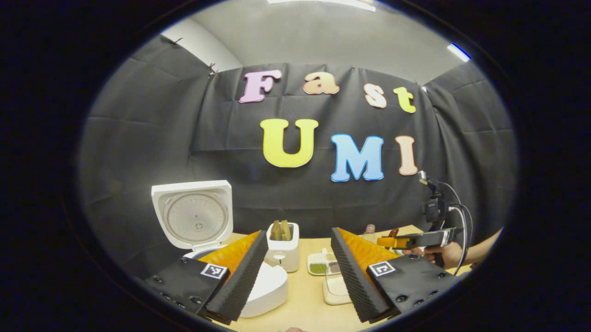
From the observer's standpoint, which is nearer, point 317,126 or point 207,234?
point 207,234

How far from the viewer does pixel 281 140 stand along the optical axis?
863 mm

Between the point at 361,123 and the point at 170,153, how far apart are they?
121.9 centimetres

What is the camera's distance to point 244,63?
1.80 metres

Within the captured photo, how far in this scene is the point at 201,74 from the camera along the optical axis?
2.396 ft

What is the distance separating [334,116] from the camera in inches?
34.05

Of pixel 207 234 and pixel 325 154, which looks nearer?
pixel 207 234

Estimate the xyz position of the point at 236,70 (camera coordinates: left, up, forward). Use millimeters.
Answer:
(484, 910, 862)

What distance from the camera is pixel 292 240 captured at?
0.50 meters

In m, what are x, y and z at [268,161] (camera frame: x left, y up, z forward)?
(0.163, 0.054, 0.861)

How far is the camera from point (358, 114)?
851 mm

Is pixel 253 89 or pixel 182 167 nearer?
pixel 182 167

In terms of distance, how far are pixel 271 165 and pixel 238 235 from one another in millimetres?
551

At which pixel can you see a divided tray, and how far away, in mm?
(323,265), 506 mm

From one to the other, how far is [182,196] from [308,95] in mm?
942

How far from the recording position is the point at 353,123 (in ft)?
2.81

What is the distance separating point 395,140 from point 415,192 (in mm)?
449

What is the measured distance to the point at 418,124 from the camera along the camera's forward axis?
79.3cm
